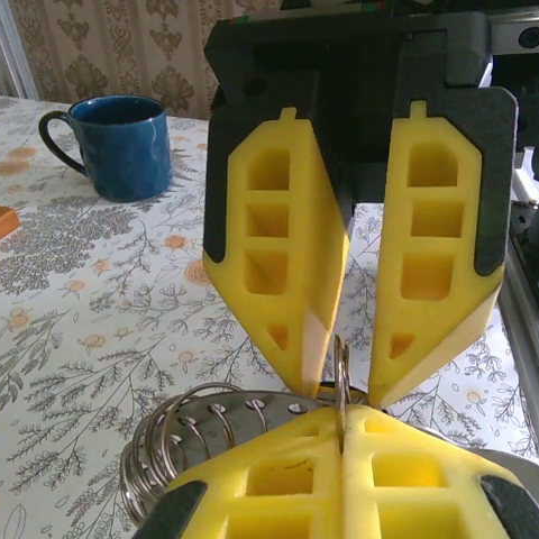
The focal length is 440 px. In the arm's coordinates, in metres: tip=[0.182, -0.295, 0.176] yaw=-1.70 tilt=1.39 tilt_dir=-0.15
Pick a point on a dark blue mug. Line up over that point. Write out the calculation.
Dark blue mug: at (120, 129)
Spot straight below the gripper: below the picture
Gap right in the picture ≈ -0.196 m
Gap up in the picture ≈ 0.347 m
Picture right, in the arm's axes = (cos(yaw), sin(yaw)) = (cos(-1.70), sin(-1.70)) = (-0.129, -0.992)
Picture up, in the arm's axes = (-sin(yaw), cos(yaw)) = (0.992, -0.129)
Move = gap right × picture right + gap up × picture up = -0.196 × (-0.129, -0.992) + 0.347 × (0.992, -0.129) = (0.370, 0.150) m
Goal = tip + move = (0.182, -0.295) + (0.370, 0.150) = (0.552, -0.145) m
Length of the move = √(0.370² + 0.150²) = 0.399 m
Already lined up (within 0.02 m)? 0.399 ≥ 0.02, so no
